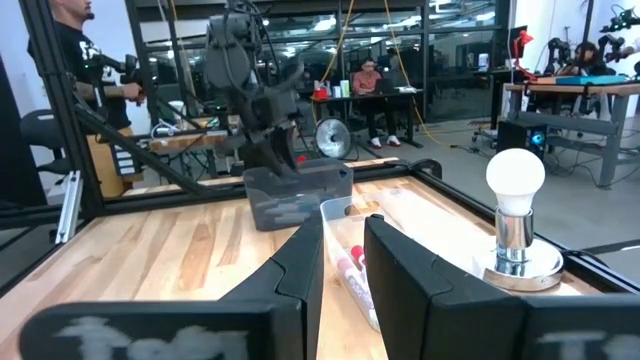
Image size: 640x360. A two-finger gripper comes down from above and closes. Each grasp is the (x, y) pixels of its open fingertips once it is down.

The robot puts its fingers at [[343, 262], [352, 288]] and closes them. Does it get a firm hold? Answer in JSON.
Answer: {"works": false, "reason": "too_narrow"}

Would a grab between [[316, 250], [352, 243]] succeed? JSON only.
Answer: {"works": false, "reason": "off_balance"}

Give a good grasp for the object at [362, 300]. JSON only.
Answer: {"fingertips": [[334, 279], [362, 272]]}

